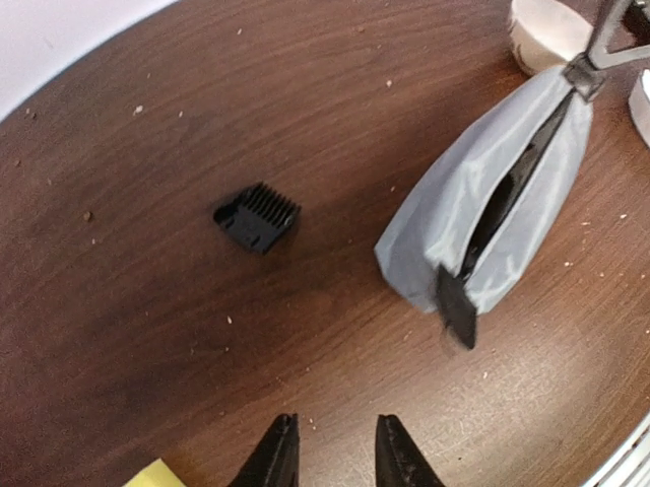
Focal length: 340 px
If you want to line up with the small black attachment at <257, 216>, is it a left or a right move?
Left.
In the approach direction, what's the distance between the fingertips and the small black attachment at <257, 216>? Report lengths in cm. A rough figure will do. Say it as you would aloud.
Eighteen centimetres.
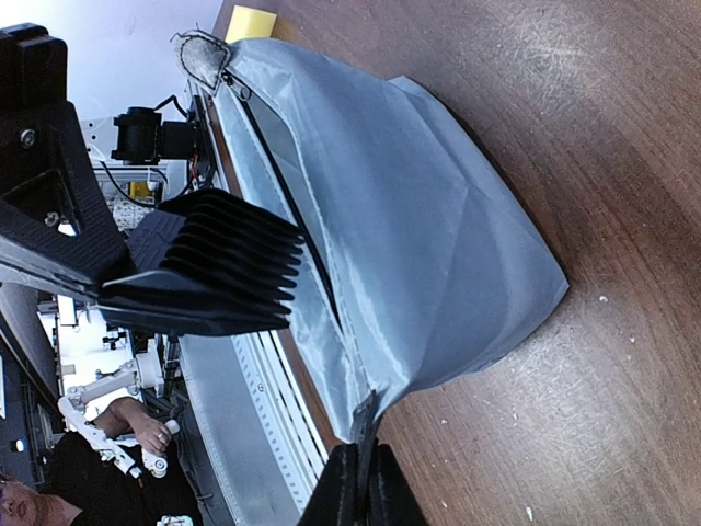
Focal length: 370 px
If you want to line up with the black attachment at <214, 275>, is it a left or a right move?
Left.
In the approach direction, what's the distance between the fingertips and the black attachment at <214, 275>? Report lengths in cm. A rough figure will do. Say it as you would aloud.
Two centimetres.
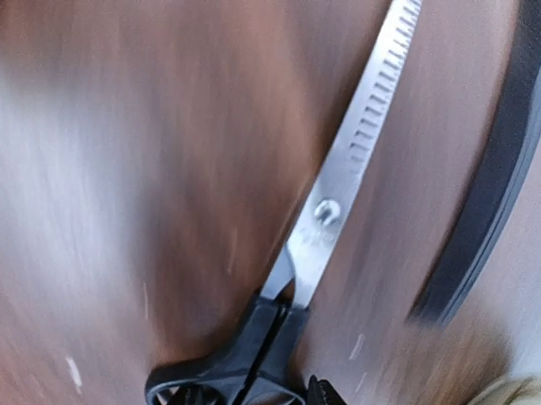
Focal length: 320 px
If you want to line up with the scissors at <321, 236>, is it a left or a right move?
Right.
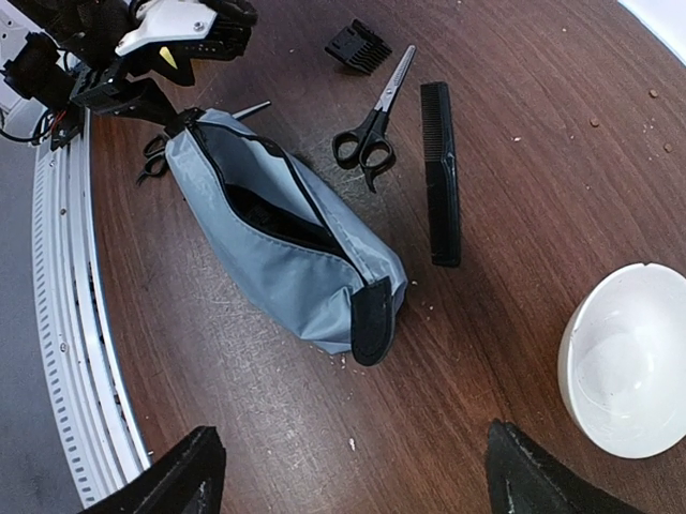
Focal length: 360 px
If you want to line up with the slim black comb at <442, 177>, is it a left or a right move?
Right.
